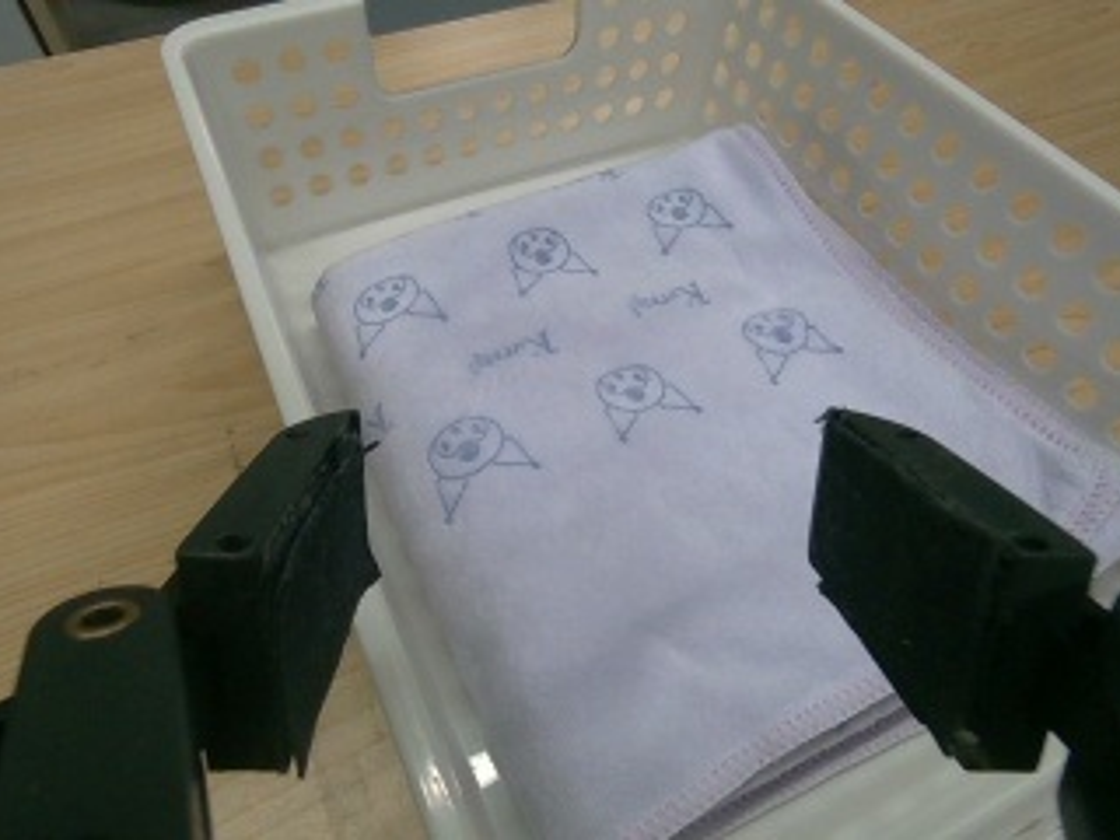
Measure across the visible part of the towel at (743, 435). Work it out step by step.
Real size ≈ 19.3 cm
Endpoints: (627, 167), (880, 748)
Size in the image = √((880 - 627)² + (748 - 167)²) = 634 px
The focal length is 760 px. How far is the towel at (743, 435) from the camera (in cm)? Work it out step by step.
Depth = focal length × real size / size in the image = 760 × 19.3 / 634 = 23.1 cm
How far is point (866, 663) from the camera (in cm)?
17.3
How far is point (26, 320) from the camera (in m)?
0.269
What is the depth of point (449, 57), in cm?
37.5
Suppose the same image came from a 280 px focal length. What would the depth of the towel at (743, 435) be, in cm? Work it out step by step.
Depth = focal length × real size / size in the image = 280 × 19.3 / 634 = 8.5 cm
